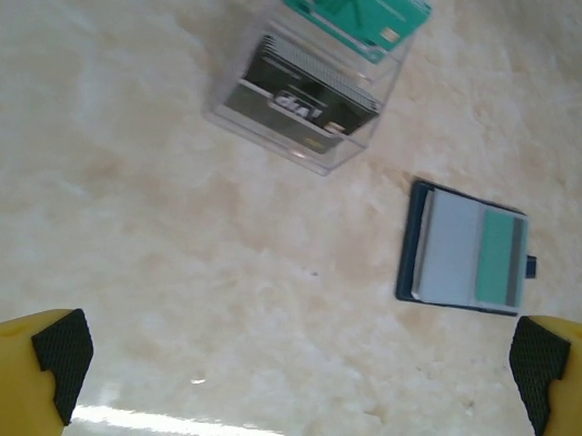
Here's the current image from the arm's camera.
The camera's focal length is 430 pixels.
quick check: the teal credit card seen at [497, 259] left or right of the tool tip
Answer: Looks like right.
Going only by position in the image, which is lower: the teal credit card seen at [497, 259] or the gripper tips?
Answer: The gripper tips are lower in the image.
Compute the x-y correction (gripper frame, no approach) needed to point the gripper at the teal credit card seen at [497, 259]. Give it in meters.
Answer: It's 0.186 meters right and 0.176 meters down.
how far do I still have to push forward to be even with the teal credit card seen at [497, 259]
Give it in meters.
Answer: About 0.263 meters.
